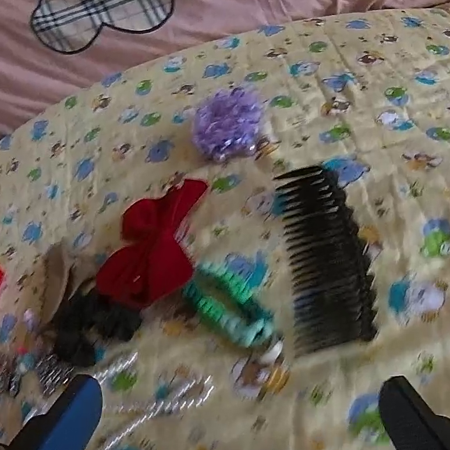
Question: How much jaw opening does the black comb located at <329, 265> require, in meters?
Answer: Maybe 0.047 m.

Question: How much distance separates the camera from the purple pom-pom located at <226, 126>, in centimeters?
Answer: About 29.4 cm from the camera.

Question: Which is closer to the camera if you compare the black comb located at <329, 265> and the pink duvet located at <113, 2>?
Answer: The black comb is nearer.

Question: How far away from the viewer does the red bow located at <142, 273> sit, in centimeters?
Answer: 24.0 cm or so.

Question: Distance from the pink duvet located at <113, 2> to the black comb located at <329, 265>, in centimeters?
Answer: 47.3 cm

